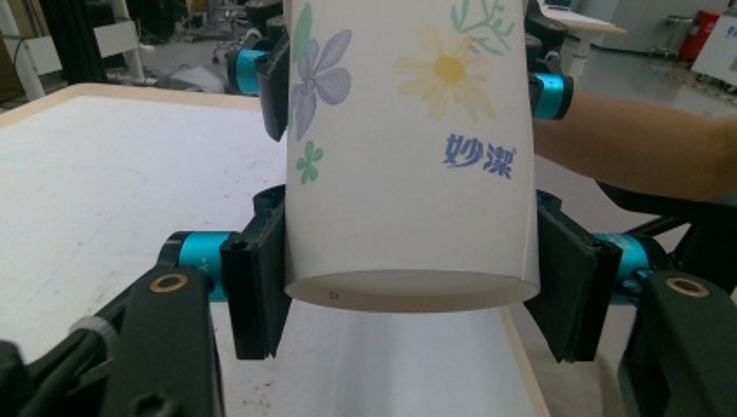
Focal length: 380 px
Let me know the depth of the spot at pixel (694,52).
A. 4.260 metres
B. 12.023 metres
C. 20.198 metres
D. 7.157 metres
A
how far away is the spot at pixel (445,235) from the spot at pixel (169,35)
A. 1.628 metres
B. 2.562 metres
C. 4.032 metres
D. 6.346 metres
C
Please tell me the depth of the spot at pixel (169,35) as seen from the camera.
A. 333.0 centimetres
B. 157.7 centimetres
A
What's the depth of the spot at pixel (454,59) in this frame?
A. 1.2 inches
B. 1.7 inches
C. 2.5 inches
C
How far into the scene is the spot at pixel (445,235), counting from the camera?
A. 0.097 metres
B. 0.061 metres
B
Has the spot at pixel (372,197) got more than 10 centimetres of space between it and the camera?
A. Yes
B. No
B
